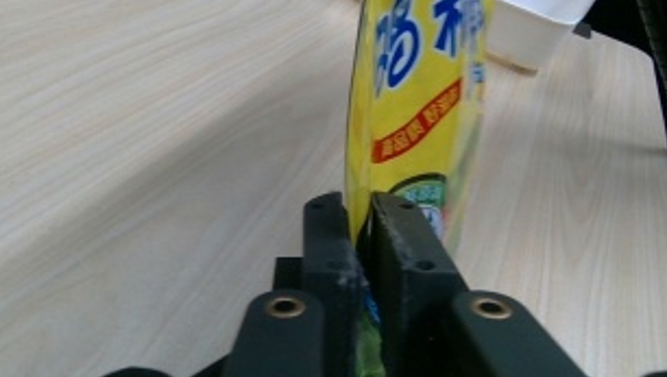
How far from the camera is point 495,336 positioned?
66 mm

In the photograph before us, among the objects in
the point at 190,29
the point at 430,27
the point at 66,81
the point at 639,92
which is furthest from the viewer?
the point at 639,92

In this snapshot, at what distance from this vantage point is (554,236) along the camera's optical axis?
273 millimetres

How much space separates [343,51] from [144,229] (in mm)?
233

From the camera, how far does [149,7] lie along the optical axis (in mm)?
354

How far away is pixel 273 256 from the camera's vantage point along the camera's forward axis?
21.4 centimetres

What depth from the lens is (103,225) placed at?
0.202m

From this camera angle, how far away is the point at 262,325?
67 mm

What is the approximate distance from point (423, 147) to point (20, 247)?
6.47 inches

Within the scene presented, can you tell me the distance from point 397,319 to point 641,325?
219 mm

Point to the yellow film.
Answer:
(415,81)

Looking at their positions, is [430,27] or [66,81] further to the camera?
[66,81]

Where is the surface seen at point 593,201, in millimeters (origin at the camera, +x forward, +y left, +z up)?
(309, -167, -9)

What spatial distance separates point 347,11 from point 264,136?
0.215m

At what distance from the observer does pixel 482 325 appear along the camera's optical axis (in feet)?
0.222

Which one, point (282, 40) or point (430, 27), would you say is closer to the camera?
point (430, 27)

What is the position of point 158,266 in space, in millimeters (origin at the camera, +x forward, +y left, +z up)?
(194, 74, -33)

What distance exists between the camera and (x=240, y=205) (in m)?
0.231
